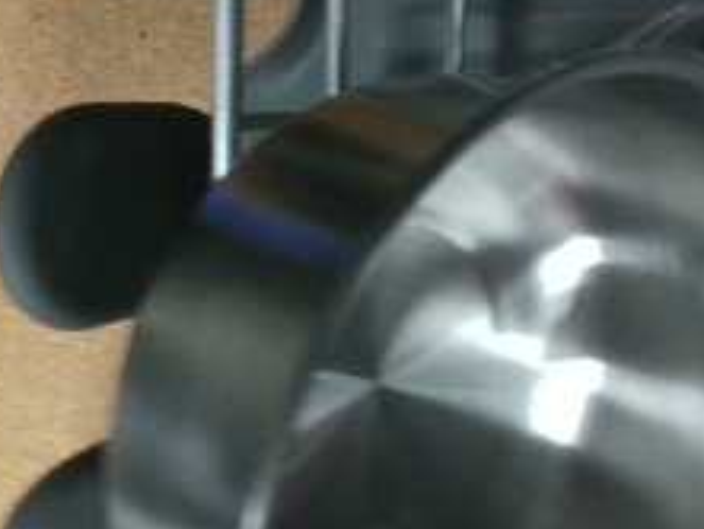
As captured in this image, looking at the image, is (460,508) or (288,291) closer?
(288,291)

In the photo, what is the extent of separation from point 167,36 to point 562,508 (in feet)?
0.708

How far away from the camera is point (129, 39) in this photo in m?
0.341

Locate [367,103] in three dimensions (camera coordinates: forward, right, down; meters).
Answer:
(0.134, 0.002, -0.022)

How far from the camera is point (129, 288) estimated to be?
0.170 m

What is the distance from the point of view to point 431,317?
0.193 m

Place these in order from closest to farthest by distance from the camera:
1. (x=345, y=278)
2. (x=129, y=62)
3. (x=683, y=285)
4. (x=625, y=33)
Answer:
(x=345, y=278), (x=683, y=285), (x=625, y=33), (x=129, y=62)

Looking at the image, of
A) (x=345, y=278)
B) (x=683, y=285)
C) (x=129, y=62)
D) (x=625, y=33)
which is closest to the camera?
(x=345, y=278)

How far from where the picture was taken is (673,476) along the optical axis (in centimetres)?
19.0

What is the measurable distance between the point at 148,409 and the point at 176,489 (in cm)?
1.2

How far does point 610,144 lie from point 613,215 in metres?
0.019

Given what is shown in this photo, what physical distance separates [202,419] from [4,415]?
0.986ft

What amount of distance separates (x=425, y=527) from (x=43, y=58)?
0.795ft

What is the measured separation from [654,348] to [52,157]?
0.118 m

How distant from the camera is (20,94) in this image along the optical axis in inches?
14.22

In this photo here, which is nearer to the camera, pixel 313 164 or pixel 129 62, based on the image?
pixel 313 164

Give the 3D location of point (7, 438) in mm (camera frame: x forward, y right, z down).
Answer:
(392, -138, 70)

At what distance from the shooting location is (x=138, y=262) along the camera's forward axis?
0.564 ft

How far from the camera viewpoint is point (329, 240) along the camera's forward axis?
0.113 metres

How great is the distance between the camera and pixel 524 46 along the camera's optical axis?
23.0 centimetres

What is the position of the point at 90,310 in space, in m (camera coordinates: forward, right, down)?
(0.163, -0.044, 0.008)

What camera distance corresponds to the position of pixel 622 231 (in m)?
0.186

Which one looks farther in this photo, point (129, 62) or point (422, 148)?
point (129, 62)
